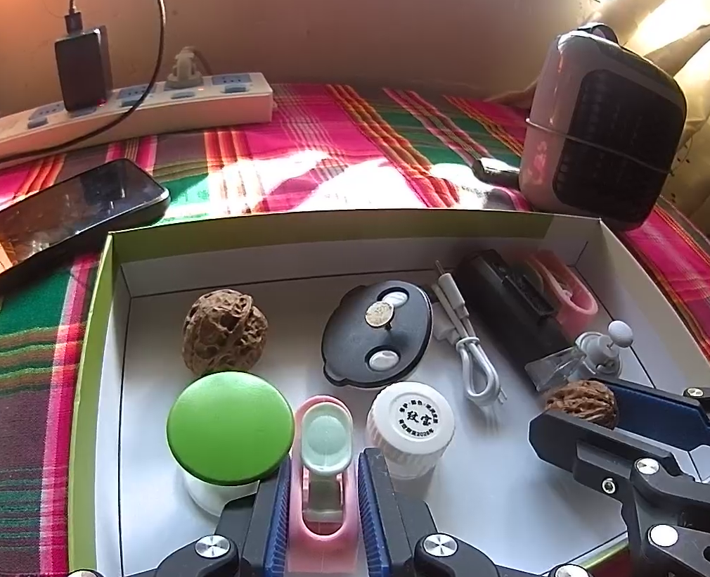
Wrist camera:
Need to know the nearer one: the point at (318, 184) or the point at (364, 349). The point at (364, 349) is closer to the camera.
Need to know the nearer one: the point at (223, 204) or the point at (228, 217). The point at (228, 217) is closer to the camera.
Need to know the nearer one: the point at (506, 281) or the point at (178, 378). The point at (178, 378) is closer to the camera.
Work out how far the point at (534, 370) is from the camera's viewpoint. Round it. Looks like 16 cm.
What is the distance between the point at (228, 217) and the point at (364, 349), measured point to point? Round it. About 7 cm, straight-line.
